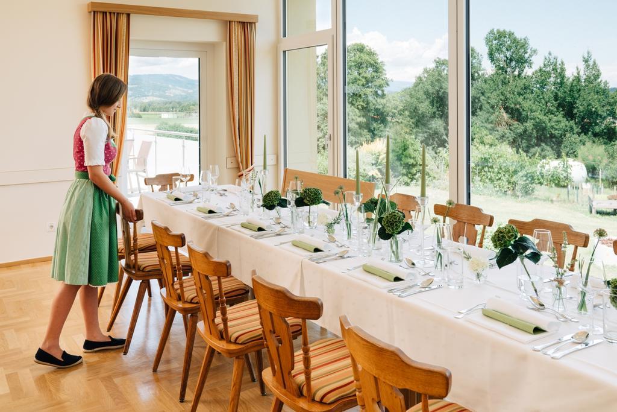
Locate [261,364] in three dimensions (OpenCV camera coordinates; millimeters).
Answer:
(-243, 816, 3170)

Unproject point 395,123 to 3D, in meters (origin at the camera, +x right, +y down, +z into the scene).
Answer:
(0.80, -0.76, 5.69)

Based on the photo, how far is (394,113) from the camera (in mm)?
5684

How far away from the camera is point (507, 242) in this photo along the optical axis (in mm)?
2178

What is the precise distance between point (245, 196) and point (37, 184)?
286cm

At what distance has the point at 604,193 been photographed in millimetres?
4109

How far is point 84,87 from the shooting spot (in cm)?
598

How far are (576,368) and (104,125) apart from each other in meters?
2.77

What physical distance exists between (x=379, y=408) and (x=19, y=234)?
16.4 ft

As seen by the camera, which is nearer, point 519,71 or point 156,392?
point 156,392

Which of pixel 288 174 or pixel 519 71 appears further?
pixel 288 174

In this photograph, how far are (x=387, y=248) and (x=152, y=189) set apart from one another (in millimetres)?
2891

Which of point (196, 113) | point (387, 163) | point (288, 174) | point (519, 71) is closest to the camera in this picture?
point (387, 163)

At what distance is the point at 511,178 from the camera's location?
468 centimetres

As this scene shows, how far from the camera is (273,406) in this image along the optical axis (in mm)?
2367

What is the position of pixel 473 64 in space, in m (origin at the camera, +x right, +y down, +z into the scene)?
(1.29, -1.10, 4.81)

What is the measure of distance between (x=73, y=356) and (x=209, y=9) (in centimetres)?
422

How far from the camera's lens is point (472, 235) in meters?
3.51

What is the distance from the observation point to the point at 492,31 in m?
4.66

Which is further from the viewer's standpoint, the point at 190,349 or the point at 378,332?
the point at 190,349

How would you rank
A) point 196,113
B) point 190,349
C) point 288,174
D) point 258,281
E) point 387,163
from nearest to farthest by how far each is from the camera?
point 258,281, point 387,163, point 190,349, point 288,174, point 196,113

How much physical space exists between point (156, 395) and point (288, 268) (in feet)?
3.41

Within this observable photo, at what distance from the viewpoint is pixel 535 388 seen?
1.75 m
